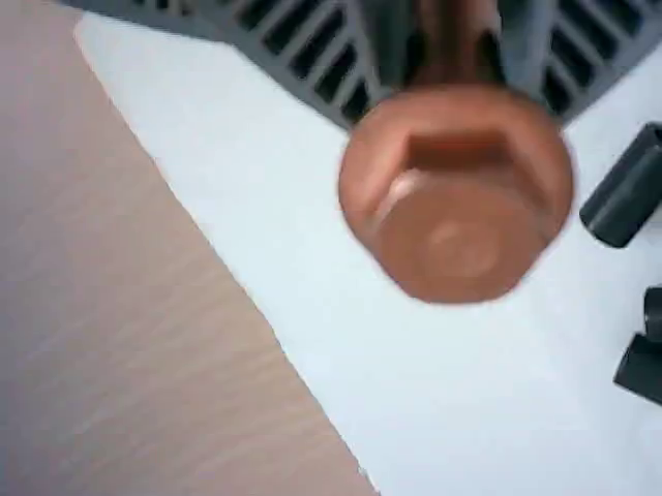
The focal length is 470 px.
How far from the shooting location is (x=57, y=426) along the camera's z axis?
25.8cm

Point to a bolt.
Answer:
(455, 196)
